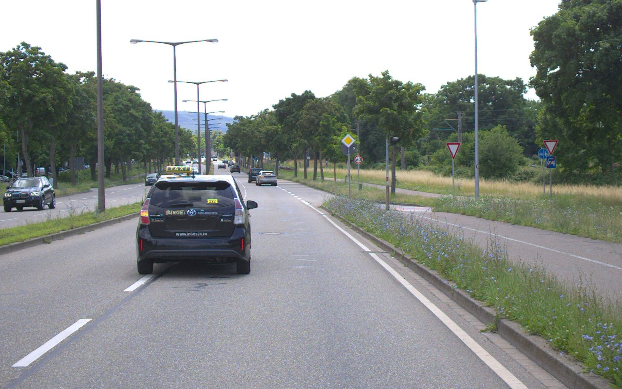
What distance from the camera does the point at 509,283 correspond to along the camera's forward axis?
1200 cm

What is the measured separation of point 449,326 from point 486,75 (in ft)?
113

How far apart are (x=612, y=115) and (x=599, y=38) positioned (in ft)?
20.2

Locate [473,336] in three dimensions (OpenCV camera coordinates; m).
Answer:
(1.60, 1.41, 10.78)

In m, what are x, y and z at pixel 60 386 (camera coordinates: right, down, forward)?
(-1.82, 1.42, 8.13)

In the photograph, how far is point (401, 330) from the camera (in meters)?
11.2

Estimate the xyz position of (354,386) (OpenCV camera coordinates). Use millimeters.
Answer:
(338, 1435, 8176)

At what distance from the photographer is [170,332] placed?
10923mm

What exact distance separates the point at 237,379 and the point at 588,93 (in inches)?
1708

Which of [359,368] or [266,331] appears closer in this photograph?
[359,368]

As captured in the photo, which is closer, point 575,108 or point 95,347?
point 95,347

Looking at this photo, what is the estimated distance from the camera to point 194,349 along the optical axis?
9.88 m

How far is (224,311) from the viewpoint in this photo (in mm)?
12628

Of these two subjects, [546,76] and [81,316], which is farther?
[546,76]

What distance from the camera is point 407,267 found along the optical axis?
62.3ft

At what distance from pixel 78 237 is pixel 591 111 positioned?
31.8 m

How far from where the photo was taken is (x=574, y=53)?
4958cm

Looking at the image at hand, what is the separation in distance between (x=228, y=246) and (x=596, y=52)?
3606cm

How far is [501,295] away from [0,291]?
6.66m

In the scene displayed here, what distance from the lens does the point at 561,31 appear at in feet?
161

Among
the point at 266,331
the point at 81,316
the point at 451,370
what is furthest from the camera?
the point at 81,316

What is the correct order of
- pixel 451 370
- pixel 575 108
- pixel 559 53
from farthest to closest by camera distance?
pixel 575 108
pixel 559 53
pixel 451 370

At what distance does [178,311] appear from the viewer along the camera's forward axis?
1268cm
